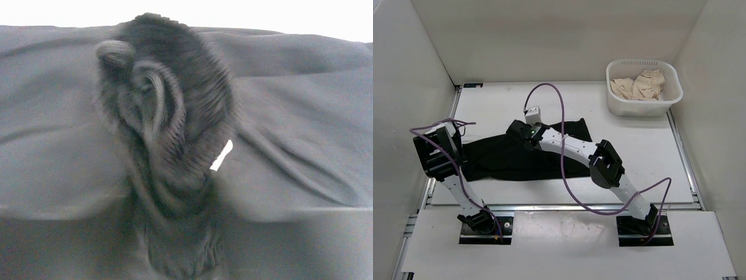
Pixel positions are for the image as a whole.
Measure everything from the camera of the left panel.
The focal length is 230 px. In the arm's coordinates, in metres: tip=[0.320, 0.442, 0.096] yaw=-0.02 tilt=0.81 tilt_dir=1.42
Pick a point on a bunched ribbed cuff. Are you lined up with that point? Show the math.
Bunched ribbed cuff: at (169, 117)
Spot straight below the gripper: (176, 169)
Error right in the image ≈ -0.006 m
Error up in the image ≈ 0.033 m
Image right, in the arm's axes = (cos(yaw), sin(yaw)) = (cos(-0.02), sin(-0.02)) = (1.000, -0.020)
Image up, in the arm's axes = (-sin(yaw), cos(yaw)) = (0.020, 1.000)
Move = error right × image right + error up × image up = -0.006 × (1.000, -0.020) + 0.033 × (0.020, 1.000) = (-0.005, 0.033) m
New position = tip + move = (0.320, 0.442) + (-0.005, 0.033) = (0.315, 0.475) m
Distance to move = √((-0.005)² + 0.033²) = 0.033 m
Lined up (within 0.02 m)? 0.033 ≥ 0.02, so no
